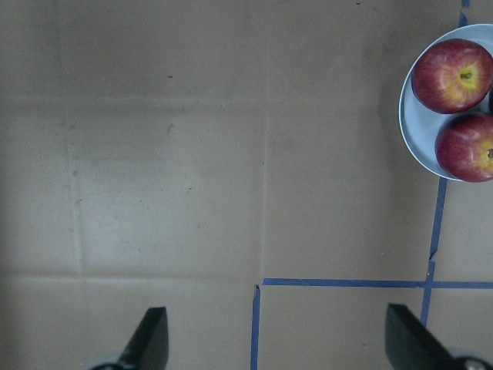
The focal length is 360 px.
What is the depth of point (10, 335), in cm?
50.7
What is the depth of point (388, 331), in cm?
14.3
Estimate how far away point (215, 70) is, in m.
0.435
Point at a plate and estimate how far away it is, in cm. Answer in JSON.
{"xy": [421, 123], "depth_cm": 43.8}
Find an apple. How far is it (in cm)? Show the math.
Position in the image: (452, 75)
Endpoints: (452, 39), (452, 112)
Size in the image = 112 - 39 = 73 px
Actual size ≈ 7.6 cm
Depth = focal length · actual size / size in the image = 360 · 7.6 / 73 = 37.5 cm
